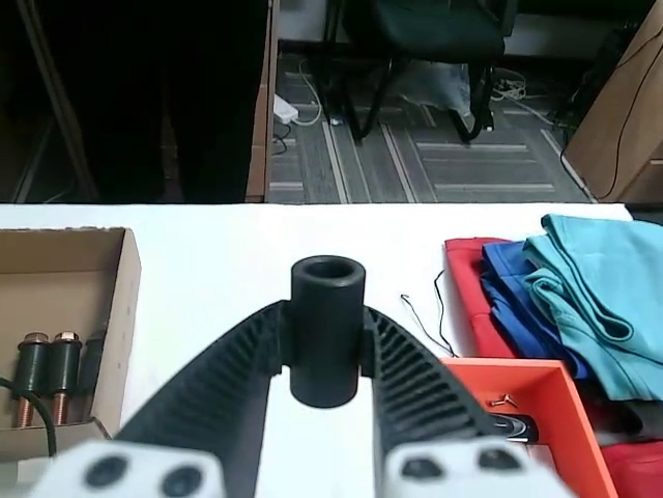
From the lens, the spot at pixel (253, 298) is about 0.396m away.
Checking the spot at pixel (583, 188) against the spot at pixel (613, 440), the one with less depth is the spot at pixel (613, 440).
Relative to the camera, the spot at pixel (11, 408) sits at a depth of 0.313m.
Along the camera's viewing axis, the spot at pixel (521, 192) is 1.569m out.
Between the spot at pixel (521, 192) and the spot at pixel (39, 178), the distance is 1.527m.
